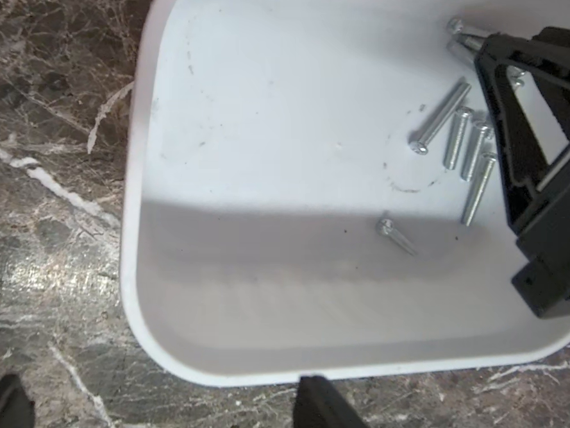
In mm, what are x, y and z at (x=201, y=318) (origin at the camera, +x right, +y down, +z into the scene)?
(-38, 43, 193)

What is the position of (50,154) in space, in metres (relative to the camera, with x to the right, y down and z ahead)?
(-0.101, -0.023, 0.168)

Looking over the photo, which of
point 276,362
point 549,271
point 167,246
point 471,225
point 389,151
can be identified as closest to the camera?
point 549,271

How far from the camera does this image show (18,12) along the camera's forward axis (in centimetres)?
14.3

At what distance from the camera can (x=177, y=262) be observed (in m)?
0.214

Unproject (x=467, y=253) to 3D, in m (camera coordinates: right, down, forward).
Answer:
(0.098, 0.018, 0.290)

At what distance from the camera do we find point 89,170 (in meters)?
0.179

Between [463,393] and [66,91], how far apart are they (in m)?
0.318

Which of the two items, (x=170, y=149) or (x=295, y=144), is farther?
(x=295, y=144)

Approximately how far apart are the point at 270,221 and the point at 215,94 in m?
0.070

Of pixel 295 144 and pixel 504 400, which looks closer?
pixel 295 144

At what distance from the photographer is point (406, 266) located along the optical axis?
0.893 feet

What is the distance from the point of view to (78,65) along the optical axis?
16.1cm

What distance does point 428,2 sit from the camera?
216 mm

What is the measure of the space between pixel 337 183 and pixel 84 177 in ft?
0.425

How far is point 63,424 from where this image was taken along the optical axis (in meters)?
0.219

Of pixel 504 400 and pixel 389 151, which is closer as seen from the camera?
pixel 389 151

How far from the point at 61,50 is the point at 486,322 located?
23.3 cm

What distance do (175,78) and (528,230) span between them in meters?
0.138

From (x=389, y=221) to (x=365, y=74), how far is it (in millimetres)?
78

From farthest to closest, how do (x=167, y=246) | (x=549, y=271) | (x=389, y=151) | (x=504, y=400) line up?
(x=504, y=400) → (x=389, y=151) → (x=167, y=246) → (x=549, y=271)

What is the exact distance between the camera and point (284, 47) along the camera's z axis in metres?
0.200

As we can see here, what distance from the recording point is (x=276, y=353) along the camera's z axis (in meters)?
0.190
